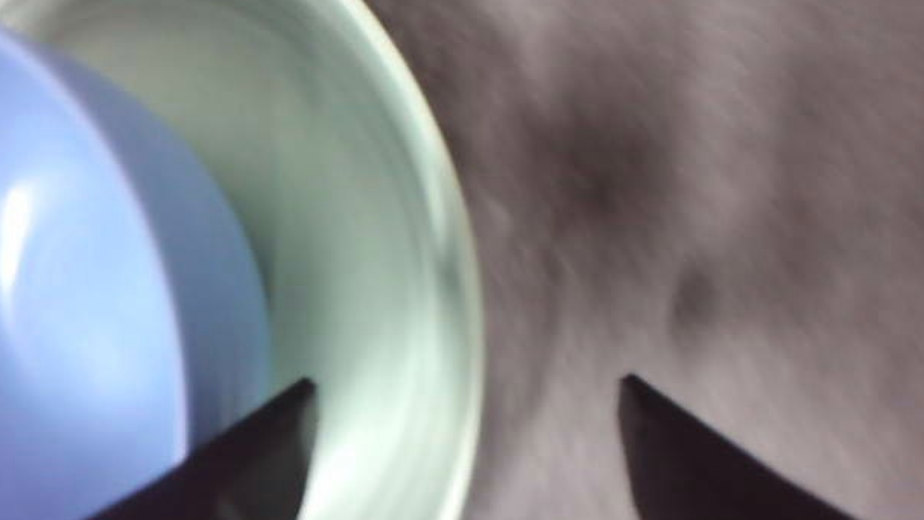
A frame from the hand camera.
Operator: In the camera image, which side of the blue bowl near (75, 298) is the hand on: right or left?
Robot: Right.
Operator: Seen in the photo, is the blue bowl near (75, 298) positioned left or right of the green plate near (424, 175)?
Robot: Left.
